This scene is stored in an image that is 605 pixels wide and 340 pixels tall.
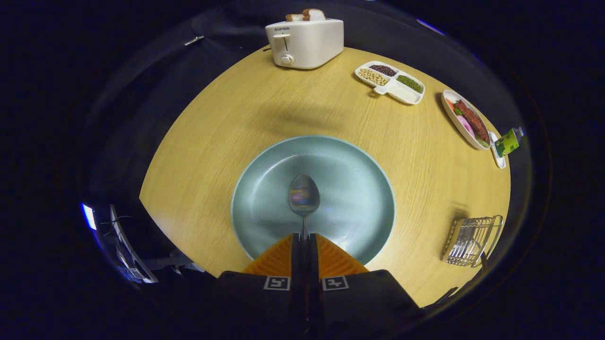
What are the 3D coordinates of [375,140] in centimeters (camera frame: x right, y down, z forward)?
(10.8, -6.3, 22.0)

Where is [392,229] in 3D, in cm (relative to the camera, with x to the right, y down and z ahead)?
(10.2, 7.3, 15.4)

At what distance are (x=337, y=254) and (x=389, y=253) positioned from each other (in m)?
0.12

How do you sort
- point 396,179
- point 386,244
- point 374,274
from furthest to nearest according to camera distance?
point 396,179
point 386,244
point 374,274

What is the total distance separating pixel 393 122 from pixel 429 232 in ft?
0.73

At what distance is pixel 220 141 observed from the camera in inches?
9.48

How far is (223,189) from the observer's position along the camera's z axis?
0.698ft

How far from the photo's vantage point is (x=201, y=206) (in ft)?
0.68

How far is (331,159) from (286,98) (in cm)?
17.1

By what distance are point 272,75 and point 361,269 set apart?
1.403ft

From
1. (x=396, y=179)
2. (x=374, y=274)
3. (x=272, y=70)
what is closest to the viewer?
(x=374, y=274)

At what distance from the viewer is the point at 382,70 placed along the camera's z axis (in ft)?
0.87

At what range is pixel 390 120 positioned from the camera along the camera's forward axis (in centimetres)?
23.2

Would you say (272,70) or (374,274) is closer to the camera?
(374,274)

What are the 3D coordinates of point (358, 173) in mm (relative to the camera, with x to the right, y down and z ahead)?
(68, -5, 197)

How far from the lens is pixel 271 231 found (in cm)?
18.0

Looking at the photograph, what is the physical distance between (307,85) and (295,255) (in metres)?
0.33

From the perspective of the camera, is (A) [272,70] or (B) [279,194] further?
(A) [272,70]

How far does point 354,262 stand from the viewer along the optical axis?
89mm

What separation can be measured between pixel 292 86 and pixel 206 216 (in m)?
0.33

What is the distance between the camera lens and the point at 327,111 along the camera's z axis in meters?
0.24

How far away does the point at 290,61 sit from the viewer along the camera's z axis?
0.26m

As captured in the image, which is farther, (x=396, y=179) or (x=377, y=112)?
(x=377, y=112)
